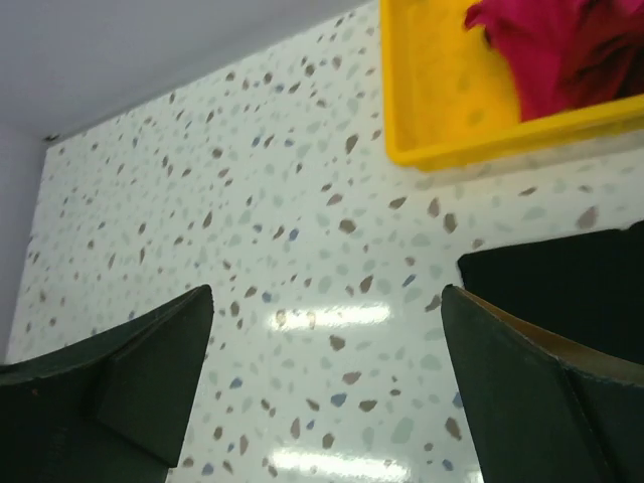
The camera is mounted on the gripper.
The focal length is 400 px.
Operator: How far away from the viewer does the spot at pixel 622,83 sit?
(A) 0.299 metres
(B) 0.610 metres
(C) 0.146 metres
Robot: A
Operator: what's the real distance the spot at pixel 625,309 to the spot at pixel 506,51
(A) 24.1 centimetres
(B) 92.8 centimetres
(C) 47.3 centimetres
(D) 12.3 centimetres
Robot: A
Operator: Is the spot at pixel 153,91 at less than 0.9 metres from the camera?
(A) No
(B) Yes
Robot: B
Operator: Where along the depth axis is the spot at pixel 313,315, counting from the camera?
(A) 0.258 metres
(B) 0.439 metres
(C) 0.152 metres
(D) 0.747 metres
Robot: B
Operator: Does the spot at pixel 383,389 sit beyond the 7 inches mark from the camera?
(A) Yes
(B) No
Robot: A
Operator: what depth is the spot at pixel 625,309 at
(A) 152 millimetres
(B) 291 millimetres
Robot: B
